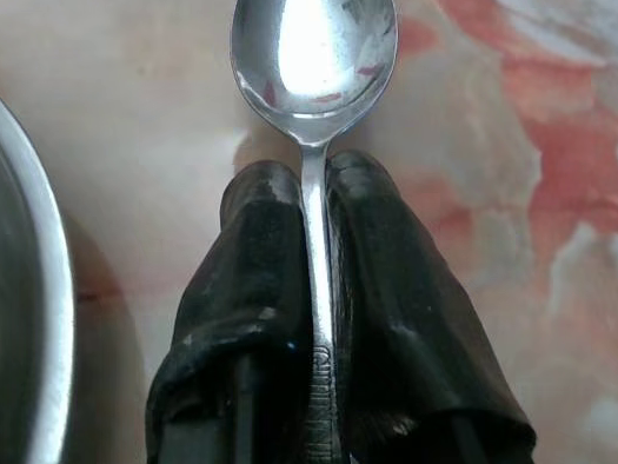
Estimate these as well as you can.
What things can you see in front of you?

I can see a shiny metal spoon, my two black gripper fingers, and part of a round metal object with a rim, all above a patterned surface.

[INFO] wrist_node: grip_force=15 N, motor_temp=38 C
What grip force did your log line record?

The log line recorded a grip force of 15 N.

Tell me if the spoon at (314, 27) is nearer to the camera than 8 inches. Return a boolean.

true

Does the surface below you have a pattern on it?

Yes, it does.

How far is it from the point at (398, 260) over to the spoon at (314, 27) (inches)?

2.8 inches

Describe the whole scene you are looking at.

A shiny metal spoon lies between my two black gripper fingers, with its bowl pointing away from me. The curved rim of a round metal object shows at the left edge. The surface below has a pale, marbled pattern with reddish patches.

